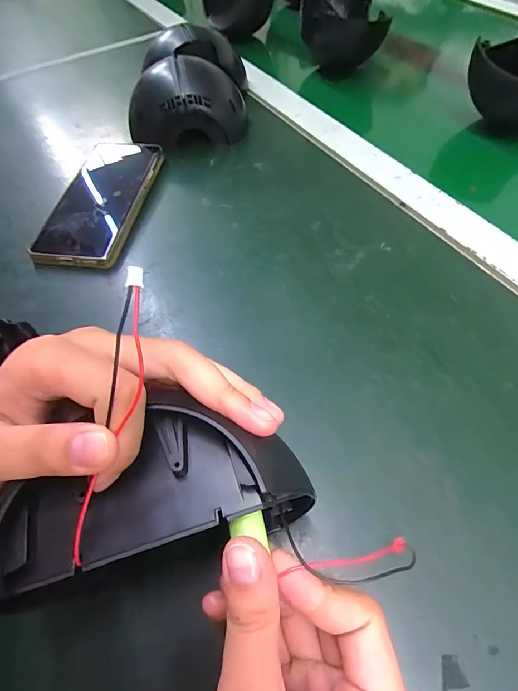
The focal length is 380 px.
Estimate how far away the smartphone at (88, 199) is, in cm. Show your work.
Edges: (126, 143), (67, 266)
Physical size across the line of sight ≈ 12.5 cm
Apparent size = √((126 − 67)² + (266 − 143)²) = 136 px
Depth = focal length × physical size / apparent size = 380 × 12.5 / 136 = 34.9 cm
